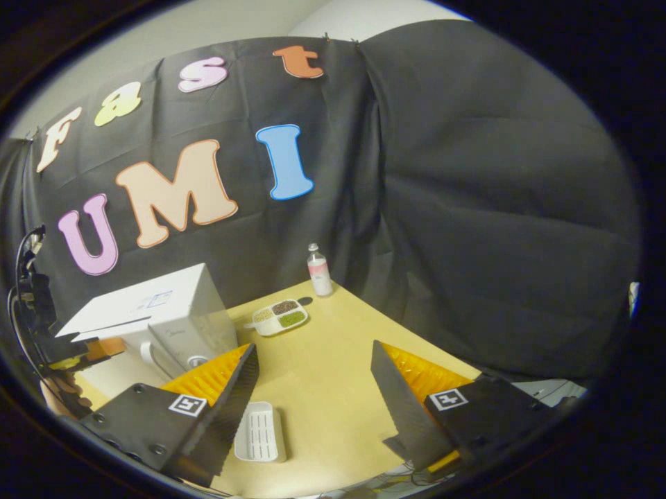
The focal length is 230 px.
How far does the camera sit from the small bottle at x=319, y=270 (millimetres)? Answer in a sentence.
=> The small bottle at x=319, y=270 appears at a camera distance of 674 millimetres.
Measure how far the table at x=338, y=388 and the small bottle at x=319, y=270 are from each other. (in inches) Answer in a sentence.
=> The distance separating the table at x=338, y=388 and the small bottle at x=319, y=270 is roughly 15.8 inches.
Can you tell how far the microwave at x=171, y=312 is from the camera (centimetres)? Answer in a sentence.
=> The camera is separated from the microwave at x=171, y=312 by 27.2 centimetres.
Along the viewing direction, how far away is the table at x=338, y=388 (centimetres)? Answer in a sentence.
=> The distance from the camera to the table at x=338, y=388 is 34.6 centimetres.
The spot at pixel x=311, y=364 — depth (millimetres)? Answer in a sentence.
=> The camera sees the spot at pixel x=311, y=364 at a depth of 425 millimetres.
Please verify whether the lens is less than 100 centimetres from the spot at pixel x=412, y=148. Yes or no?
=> yes
